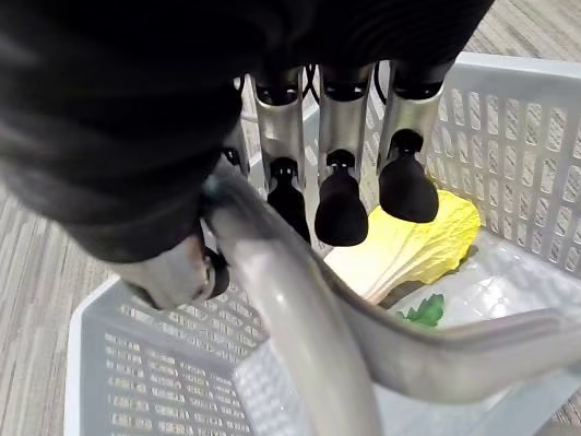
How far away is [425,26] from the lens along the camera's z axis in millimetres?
75

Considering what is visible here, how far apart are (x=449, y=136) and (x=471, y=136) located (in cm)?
2.0

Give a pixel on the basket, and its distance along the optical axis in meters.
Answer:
[147, 388], 0.259 meters

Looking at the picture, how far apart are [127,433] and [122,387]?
0.03 meters

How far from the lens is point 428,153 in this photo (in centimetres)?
32.6

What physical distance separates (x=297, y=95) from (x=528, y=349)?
0.11 metres

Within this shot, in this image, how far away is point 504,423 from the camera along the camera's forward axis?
14.6 cm

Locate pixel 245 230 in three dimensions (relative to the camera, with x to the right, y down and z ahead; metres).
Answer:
(-0.011, 0.003, 0.082)

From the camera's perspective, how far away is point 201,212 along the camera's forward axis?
0.280 ft

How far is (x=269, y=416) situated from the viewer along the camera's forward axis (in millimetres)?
332

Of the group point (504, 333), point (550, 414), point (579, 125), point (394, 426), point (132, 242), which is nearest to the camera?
point (132, 242)

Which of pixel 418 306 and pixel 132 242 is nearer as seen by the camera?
pixel 132 242

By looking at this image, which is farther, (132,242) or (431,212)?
(431,212)

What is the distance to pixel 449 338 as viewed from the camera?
3.70 inches

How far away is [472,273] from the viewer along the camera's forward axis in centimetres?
32.9

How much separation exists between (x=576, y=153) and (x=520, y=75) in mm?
63

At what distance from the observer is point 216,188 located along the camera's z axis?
8.6 cm

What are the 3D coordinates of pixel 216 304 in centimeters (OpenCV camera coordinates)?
(-7.5, 8.7, 33.3)
